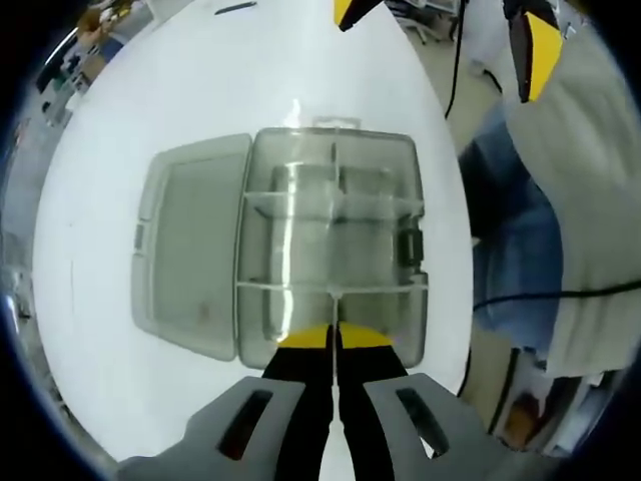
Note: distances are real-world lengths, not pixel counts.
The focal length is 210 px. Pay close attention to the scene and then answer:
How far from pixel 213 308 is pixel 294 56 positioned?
311mm

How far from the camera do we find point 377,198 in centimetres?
12.8

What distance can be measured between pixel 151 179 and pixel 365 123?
0.22 metres

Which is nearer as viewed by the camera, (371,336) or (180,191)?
(371,336)

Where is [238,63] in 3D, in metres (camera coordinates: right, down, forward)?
(-0.130, -0.242, 0.210)

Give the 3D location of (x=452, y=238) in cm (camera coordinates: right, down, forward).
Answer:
(11.5, 0.5, 17.7)

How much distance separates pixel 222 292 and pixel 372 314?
0.12m

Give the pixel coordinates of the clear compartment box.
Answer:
(331, 247)

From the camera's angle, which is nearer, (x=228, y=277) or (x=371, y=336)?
(x=371, y=336)

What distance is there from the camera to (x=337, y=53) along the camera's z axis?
0.721ft

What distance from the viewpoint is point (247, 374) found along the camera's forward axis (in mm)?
144

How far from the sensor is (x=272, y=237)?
16.9 cm

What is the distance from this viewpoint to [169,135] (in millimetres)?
183

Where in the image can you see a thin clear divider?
(333, 291)

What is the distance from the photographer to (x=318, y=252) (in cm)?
16.8

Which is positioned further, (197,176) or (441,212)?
(441,212)

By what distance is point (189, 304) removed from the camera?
134 millimetres

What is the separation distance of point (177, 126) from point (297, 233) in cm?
20.7

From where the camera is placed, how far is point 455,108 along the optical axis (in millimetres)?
1100
